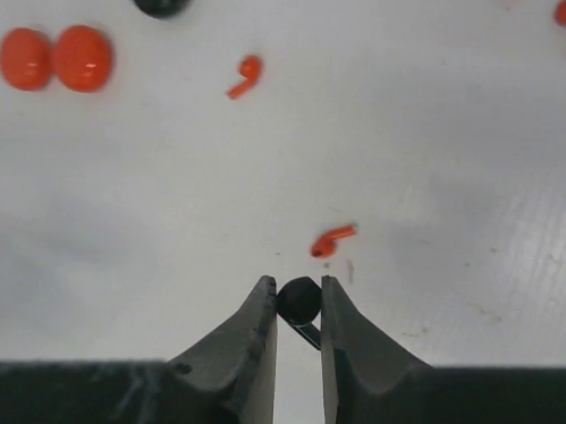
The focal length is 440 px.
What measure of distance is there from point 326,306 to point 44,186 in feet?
1.160

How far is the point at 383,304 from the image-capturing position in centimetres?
27.1

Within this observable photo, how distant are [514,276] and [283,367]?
16.1 cm

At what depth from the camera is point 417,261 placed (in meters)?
0.261

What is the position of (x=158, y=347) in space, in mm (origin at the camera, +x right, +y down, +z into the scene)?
(-98, 107, 347)

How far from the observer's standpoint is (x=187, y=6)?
0.320 metres

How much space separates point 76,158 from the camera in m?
0.372

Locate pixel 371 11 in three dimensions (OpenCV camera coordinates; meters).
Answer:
(0.053, -0.120, 0.267)

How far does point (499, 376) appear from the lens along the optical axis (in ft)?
0.107

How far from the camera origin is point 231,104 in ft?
1.015

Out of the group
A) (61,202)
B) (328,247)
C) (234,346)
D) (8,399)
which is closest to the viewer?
(8,399)

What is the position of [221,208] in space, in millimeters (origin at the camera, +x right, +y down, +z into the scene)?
(-43, -3, 316)

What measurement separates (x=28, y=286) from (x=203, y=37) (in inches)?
10.72

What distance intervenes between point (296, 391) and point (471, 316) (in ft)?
0.422

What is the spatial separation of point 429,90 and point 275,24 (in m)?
0.111

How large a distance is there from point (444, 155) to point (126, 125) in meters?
0.237

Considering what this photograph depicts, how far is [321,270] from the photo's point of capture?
28.7 centimetres

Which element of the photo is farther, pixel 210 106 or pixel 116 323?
pixel 116 323

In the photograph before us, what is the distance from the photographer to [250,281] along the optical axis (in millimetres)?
310

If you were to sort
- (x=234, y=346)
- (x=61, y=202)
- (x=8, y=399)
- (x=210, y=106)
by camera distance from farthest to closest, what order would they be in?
(x=61, y=202) → (x=210, y=106) → (x=234, y=346) → (x=8, y=399)

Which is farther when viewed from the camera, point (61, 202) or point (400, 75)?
point (61, 202)

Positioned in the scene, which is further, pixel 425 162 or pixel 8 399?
pixel 425 162

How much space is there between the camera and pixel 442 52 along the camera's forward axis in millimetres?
251
